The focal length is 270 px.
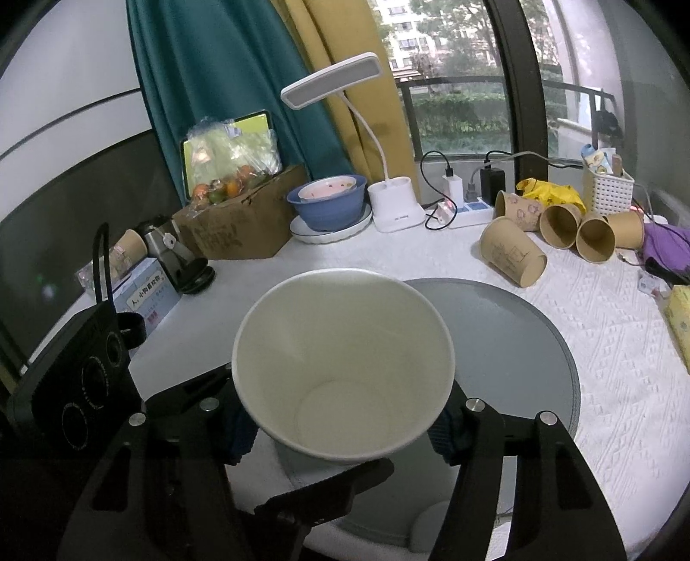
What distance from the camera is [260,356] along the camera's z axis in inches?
3.58

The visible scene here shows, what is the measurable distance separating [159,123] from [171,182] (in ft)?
0.546

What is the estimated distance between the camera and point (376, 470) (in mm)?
87

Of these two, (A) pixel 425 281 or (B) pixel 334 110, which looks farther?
(B) pixel 334 110

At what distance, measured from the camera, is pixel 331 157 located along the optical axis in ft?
1.785

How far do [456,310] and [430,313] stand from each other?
0.754 ft

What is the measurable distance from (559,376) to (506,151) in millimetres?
543

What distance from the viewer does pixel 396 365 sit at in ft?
0.351

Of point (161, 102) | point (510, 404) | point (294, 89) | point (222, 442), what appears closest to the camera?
point (222, 442)

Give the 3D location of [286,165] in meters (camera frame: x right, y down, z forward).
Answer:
(-0.138, -0.296, 0.616)

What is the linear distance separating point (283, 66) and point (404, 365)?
1.838 feet

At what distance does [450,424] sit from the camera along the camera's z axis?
0.230 feet

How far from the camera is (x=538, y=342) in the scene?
0.221 metres

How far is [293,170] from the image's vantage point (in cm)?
57.3

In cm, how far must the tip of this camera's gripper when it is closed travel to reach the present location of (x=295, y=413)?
3.7

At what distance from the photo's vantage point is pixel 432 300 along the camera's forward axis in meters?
0.322

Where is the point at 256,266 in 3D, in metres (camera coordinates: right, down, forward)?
(-0.169, -0.033, 0.513)

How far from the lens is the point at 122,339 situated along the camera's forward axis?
10.7cm

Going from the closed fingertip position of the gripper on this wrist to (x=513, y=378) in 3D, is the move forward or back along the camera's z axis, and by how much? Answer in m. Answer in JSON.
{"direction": "forward", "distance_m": 0.074}

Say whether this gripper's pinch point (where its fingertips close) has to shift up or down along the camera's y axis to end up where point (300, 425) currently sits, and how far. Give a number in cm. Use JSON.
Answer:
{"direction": "down", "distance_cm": 2.7}

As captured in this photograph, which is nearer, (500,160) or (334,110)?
(334,110)

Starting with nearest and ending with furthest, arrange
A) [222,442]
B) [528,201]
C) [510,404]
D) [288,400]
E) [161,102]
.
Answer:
[222,442] → [288,400] → [510,404] → [528,201] → [161,102]

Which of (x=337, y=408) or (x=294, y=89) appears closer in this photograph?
(x=337, y=408)

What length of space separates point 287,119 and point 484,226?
498mm

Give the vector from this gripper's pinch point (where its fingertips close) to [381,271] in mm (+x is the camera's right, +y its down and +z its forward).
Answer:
(60, -54, 276)

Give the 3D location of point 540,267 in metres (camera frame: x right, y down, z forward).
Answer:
(0.259, -0.020, 0.276)

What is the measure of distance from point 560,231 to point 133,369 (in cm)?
78.1
